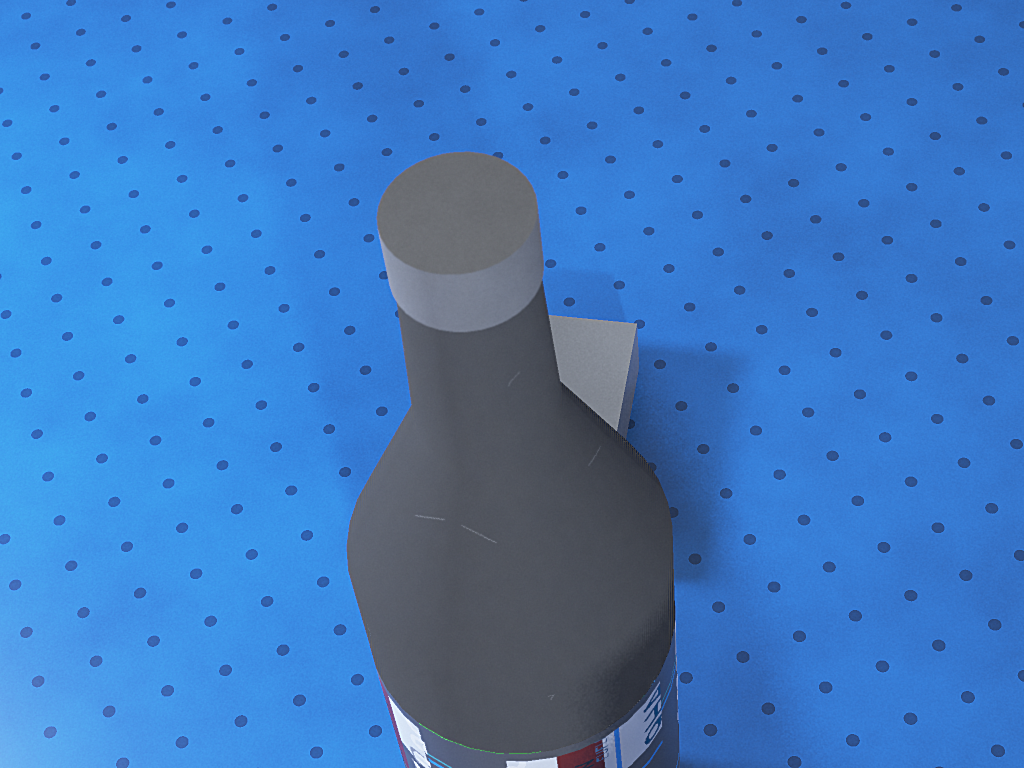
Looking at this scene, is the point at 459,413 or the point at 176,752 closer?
the point at 459,413

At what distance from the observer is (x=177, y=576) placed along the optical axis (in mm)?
676

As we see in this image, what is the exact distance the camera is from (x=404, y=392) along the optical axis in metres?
0.714

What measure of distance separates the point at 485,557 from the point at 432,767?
0.308 ft

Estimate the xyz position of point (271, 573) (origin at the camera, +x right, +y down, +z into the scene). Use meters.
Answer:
(-0.082, 0.065, 0.674)

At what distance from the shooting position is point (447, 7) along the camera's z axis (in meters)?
0.830

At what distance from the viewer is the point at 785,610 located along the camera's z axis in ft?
2.129

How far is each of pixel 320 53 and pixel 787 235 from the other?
0.216m

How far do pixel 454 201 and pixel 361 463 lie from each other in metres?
0.341

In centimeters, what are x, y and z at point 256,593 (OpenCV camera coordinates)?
(-8.7, 7.1, 66.9)

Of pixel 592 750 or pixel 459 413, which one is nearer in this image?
pixel 459 413

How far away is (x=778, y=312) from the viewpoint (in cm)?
72.1

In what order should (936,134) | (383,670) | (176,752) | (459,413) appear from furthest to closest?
(936,134) → (176,752) → (383,670) → (459,413)

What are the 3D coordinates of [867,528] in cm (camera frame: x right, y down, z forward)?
(12.0, 4.9, 66.5)

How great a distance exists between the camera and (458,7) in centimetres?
83.0

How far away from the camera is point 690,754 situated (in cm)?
62.2

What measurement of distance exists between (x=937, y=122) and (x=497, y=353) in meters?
0.439

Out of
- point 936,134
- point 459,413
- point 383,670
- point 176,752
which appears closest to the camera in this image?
point 459,413

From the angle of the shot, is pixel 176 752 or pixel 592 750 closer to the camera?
pixel 592 750

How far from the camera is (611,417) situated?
66.9 cm

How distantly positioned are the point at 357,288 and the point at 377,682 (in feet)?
0.549

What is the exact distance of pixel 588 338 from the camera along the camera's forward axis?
68.9cm

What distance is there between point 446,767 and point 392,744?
0.503ft
